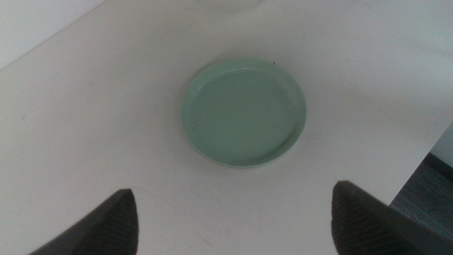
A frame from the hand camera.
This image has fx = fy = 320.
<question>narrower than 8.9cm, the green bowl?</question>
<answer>No</answer>
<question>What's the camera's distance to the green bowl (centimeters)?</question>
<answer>Approx. 50.6cm</answer>
